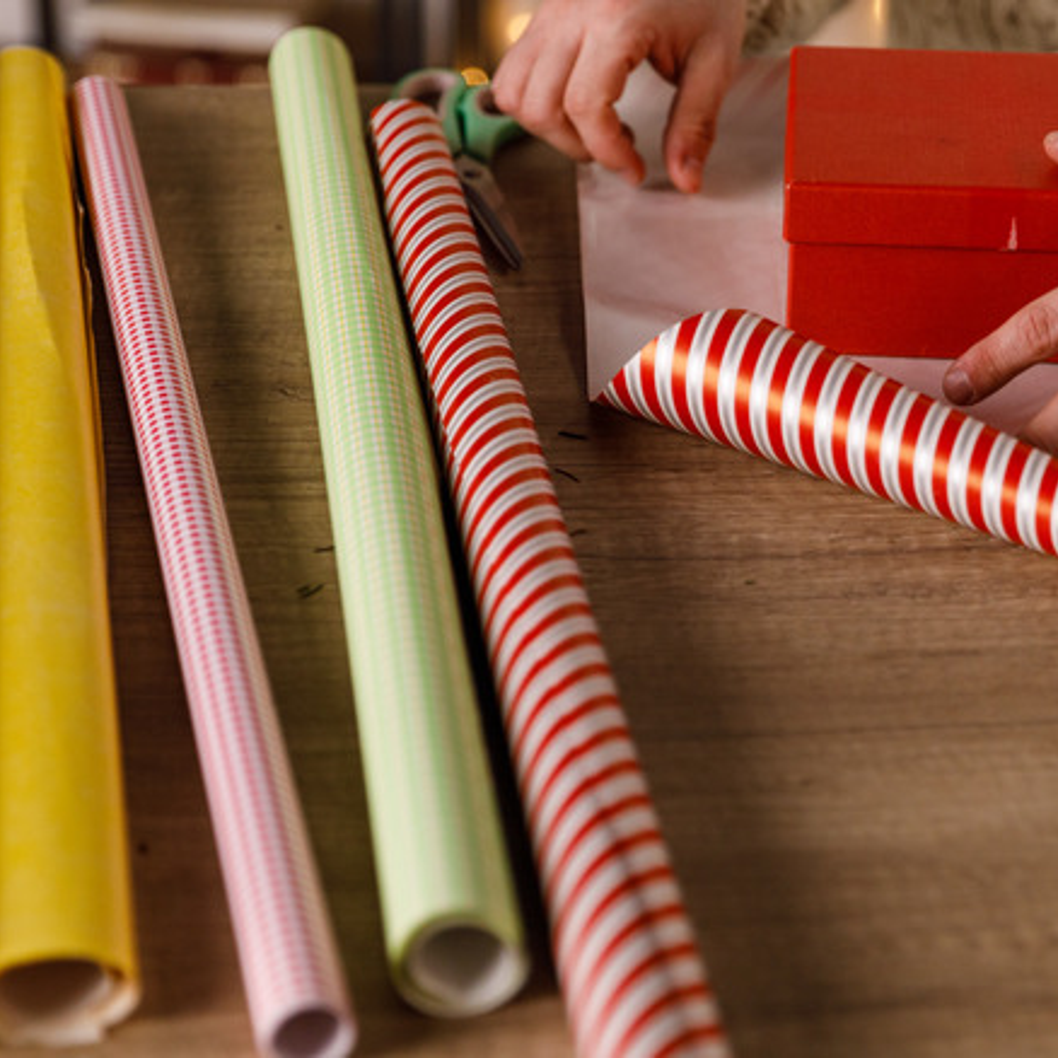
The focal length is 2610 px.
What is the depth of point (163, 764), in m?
1.154
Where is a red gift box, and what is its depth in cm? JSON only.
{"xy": [943, 189], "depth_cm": 140.0}
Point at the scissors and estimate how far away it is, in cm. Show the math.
Location: (472, 148)
Edges: (440, 71), (518, 266)
Apparent size = sqrt((518 - 440)^2 + (266 - 71)^2) = 210 px
Actual size: about 13.2 cm
Depth = focal length * actual size / apparent size = 2610 * 13.2 / 210 = 164.1 cm
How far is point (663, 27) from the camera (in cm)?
161.3
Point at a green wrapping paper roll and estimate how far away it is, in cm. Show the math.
Location: (394, 566)
Edges: (300, 30), (467, 1008)
Apparent size = sqrt((467 - 300)^2 + (1008 - 30)^2) = 992 px
Actual size: about 44.3 cm
Depth = focal length * actual size / apparent size = 2610 * 44.3 / 992 = 116.6 cm
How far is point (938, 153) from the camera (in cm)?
142.8
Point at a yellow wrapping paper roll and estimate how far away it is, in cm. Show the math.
Location: (37, 607)
Edges: (22, 49), (51, 1042)
Apparent size = sqrt((51 - 22)^2 + (1042 - 49)^2) = 993 px
Actual size: about 43.5 cm
Depth = focal length * actual size / apparent size = 2610 * 43.5 / 993 = 114.3 cm
